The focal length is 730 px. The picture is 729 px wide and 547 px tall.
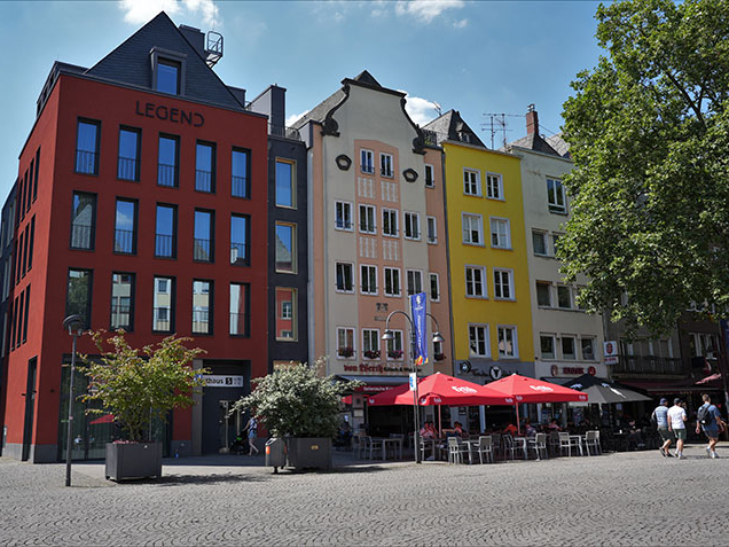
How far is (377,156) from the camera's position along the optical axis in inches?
1500

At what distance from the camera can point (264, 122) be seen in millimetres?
34759

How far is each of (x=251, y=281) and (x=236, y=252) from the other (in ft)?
4.86

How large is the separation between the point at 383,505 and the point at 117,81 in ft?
80.5

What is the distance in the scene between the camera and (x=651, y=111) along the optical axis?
1188 inches

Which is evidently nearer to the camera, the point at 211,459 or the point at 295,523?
the point at 295,523

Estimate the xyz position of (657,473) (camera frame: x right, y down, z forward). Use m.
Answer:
(6.80, 4.63, 16.99)

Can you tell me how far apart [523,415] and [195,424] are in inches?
732

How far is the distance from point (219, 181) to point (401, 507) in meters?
23.7

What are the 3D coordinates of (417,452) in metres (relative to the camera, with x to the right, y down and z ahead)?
(1.70, 5.71, 23.32)

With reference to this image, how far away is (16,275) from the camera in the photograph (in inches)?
1415

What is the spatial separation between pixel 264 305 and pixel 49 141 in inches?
445

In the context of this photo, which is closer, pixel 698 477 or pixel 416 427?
pixel 698 477

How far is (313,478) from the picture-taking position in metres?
18.3

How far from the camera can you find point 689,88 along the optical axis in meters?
31.1

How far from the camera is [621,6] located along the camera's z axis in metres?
31.4

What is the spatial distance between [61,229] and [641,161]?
2385 centimetres

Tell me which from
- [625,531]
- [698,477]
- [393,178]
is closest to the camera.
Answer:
[625,531]

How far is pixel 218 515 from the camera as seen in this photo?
11.1 meters

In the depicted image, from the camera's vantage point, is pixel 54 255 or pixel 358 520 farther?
pixel 54 255

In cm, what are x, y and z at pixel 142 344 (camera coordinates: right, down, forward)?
(-901, 289, 2960)

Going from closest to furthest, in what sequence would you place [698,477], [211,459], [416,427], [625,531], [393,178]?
[625,531]
[698,477]
[416,427]
[211,459]
[393,178]

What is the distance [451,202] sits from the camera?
40.5 m
